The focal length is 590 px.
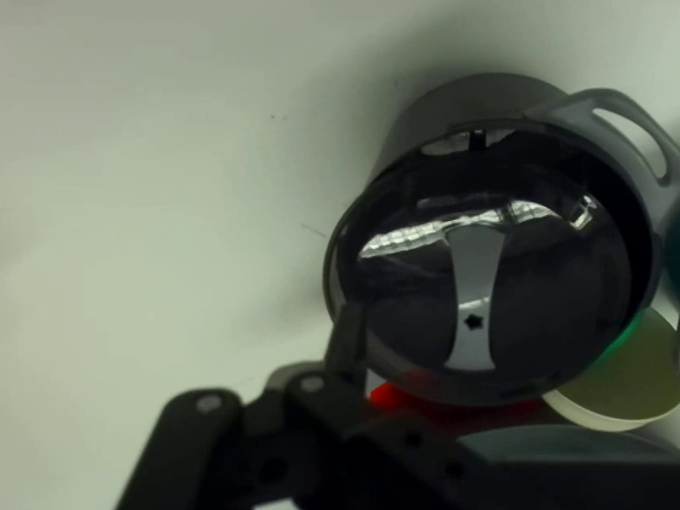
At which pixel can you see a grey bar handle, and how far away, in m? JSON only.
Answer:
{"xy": [475, 281], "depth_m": 0.201}

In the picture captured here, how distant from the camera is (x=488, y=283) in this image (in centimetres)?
20.1

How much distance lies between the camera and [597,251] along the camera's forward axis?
195mm

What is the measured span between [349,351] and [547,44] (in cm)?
19.2

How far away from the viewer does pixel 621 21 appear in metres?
0.247

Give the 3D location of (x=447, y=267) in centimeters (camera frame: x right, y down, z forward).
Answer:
(3.8, 0.4, 20.5)

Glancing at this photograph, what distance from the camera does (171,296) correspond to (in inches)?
13.25

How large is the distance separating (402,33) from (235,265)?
0.147 metres

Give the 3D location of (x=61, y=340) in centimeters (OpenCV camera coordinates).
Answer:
(-15.6, 4.9, 35.8)

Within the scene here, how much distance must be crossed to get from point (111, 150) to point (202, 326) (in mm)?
105

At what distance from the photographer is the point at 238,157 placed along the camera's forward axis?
0.296 m

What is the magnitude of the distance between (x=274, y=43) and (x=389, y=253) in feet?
0.393

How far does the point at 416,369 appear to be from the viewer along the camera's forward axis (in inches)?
9.41

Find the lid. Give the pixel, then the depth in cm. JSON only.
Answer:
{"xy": [406, 289], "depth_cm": 21.7}

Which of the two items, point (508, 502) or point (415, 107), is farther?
point (415, 107)

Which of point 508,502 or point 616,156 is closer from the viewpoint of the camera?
point 508,502

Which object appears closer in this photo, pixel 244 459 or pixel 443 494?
pixel 443 494

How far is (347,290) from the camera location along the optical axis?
9.03 inches

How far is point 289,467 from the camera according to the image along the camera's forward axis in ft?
0.387
